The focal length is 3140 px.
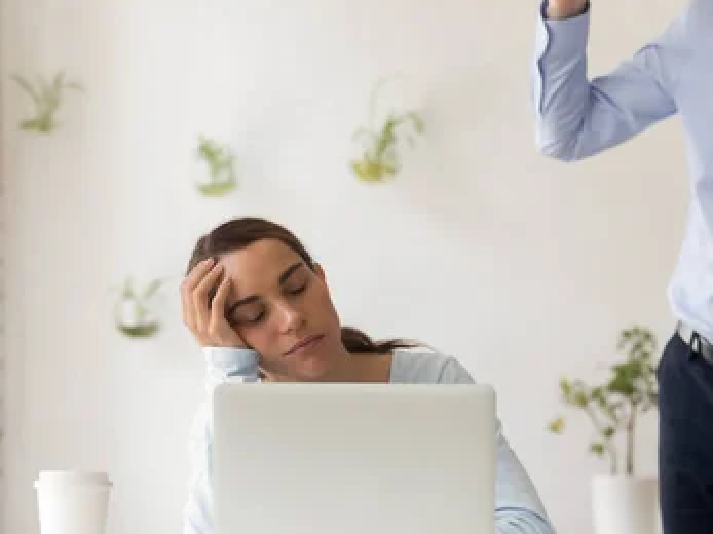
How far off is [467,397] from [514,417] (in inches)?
188

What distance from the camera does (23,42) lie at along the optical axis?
744 centimetres

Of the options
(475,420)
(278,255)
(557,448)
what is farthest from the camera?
(557,448)

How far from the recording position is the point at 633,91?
4309mm

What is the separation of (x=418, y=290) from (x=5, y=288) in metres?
0.97

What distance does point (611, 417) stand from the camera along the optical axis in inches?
279

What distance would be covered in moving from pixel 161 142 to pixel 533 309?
0.96m

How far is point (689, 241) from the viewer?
4.31 m

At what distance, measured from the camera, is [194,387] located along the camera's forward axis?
7.36 m

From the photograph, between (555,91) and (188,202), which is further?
(188,202)

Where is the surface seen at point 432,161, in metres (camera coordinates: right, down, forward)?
(0.18, -0.25, 7.32)

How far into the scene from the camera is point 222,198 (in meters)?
7.38

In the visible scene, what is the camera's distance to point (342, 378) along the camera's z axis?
374 cm

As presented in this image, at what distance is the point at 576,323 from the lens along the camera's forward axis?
722 cm

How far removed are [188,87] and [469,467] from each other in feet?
16.4

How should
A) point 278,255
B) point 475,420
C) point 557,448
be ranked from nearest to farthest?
point 475,420, point 278,255, point 557,448

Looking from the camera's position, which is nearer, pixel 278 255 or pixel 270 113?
pixel 278 255

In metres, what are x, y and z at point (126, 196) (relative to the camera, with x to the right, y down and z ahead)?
(-0.54, -0.17, 7.40)

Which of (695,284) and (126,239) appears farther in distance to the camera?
(126,239)

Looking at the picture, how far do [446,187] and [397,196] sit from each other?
12cm

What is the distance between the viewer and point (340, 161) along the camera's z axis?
734 cm

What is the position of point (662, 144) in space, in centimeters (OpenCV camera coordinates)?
(70, -28, 722)

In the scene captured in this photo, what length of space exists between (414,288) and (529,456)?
0.47m
